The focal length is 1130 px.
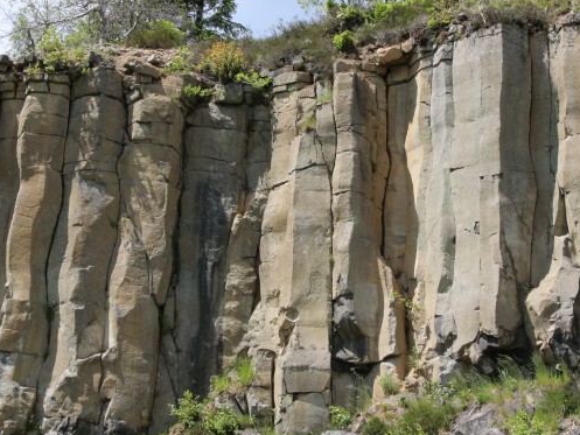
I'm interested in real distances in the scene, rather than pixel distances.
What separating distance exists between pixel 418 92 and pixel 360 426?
6.07 metres

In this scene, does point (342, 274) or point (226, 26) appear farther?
point (226, 26)

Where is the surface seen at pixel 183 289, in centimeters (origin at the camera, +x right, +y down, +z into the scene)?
(-181, 123, 1937)

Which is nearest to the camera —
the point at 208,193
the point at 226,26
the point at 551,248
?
the point at 551,248

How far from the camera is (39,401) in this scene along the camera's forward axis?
60.5ft

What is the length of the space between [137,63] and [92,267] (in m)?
3.94

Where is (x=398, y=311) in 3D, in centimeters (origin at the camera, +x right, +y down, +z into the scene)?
(171, 149, 1782)

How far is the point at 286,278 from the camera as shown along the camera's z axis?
60.9 feet

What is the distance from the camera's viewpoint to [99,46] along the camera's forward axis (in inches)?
830

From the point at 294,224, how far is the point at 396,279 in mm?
1912

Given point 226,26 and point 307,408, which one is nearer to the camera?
point 307,408

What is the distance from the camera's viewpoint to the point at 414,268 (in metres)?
18.3

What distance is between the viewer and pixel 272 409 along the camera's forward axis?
17848 mm

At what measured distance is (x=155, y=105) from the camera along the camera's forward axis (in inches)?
793

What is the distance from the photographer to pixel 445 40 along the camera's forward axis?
62.2ft

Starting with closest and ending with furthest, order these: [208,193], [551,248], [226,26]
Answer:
[551,248]
[208,193]
[226,26]

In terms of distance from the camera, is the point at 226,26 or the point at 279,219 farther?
the point at 226,26

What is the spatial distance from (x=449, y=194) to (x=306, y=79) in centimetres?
399

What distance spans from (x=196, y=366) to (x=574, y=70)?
25.5 ft

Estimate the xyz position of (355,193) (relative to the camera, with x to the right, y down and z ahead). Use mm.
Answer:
(1075, -403, 18570)

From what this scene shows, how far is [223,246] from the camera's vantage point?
774 inches

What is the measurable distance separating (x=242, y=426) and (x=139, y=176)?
481cm

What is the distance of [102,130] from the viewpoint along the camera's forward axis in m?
19.9
